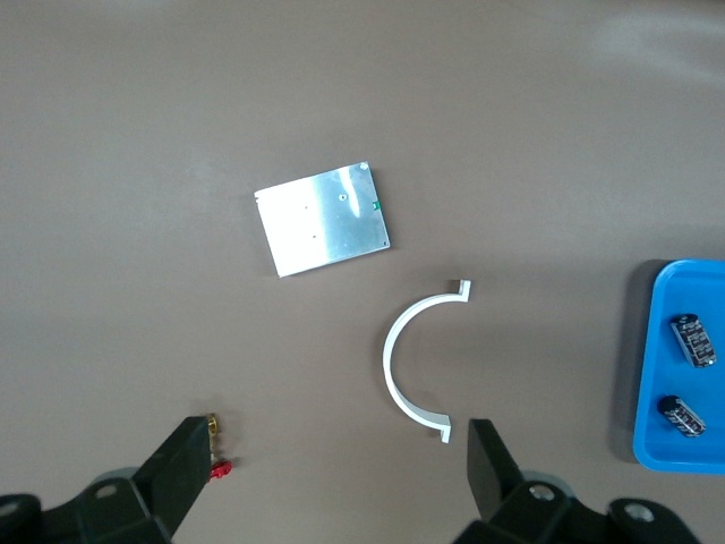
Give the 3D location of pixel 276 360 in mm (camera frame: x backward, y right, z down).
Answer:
(-542, -110, 104)

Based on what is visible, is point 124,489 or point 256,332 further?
point 256,332

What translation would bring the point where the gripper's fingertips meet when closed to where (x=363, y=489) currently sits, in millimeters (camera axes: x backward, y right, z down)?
(-397, 6, 210)

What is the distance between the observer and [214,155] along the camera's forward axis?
1.693 ft

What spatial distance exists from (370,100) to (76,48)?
34.3 centimetres

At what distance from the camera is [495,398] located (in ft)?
1.820

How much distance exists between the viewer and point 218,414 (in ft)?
1.793

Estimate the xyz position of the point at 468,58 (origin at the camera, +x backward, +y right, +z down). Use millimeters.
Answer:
(-514, 120, -257)

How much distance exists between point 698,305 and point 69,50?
2.674 ft

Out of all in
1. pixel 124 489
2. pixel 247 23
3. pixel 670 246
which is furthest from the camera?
pixel 670 246

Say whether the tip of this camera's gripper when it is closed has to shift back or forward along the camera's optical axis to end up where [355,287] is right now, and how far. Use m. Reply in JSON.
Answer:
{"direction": "forward", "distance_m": 0.372}

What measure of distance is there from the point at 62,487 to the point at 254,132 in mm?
505

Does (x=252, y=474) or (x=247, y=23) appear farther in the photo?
(x=252, y=474)

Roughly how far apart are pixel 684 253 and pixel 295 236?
0.480 metres

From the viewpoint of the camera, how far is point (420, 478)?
56.2cm

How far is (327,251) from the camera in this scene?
49.3 centimetres

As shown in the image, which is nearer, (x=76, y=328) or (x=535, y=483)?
(x=535, y=483)

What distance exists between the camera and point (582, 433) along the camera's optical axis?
56.3 centimetres

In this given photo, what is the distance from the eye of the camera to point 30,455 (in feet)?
1.784

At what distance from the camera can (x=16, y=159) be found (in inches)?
20.06

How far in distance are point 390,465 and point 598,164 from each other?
0.454 m

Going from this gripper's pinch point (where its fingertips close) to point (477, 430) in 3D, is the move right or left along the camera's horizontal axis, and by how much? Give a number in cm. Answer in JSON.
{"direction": "right", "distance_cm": 4.6}

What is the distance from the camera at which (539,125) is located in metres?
0.524

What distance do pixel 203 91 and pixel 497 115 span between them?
348 millimetres

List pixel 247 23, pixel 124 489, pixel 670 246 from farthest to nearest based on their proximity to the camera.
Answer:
pixel 670 246 → pixel 247 23 → pixel 124 489

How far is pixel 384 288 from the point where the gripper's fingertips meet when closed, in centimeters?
37.7

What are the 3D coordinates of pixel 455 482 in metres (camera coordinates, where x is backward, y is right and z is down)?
(-0.564, 0.116, 0.265)
